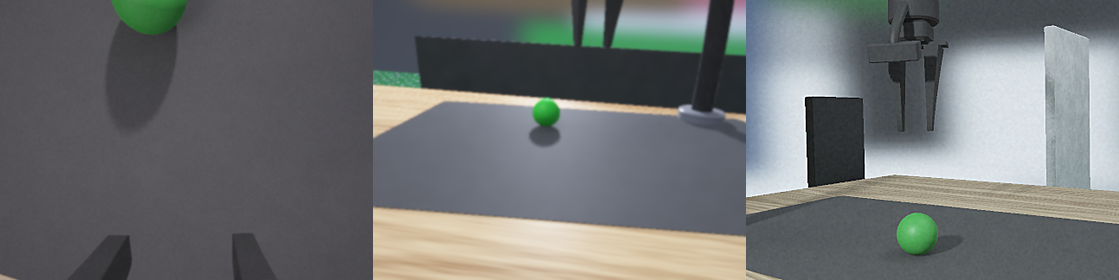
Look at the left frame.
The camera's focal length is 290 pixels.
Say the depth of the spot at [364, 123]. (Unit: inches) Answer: 8.9 inches.
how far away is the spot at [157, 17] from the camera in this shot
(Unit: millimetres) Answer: 182 millimetres.
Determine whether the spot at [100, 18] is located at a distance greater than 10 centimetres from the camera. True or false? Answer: True.
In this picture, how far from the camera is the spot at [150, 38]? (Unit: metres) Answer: 0.224 metres.
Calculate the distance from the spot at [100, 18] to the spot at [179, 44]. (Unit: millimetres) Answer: 60 millimetres.
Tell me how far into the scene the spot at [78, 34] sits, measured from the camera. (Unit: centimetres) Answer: 22.8 centimetres.
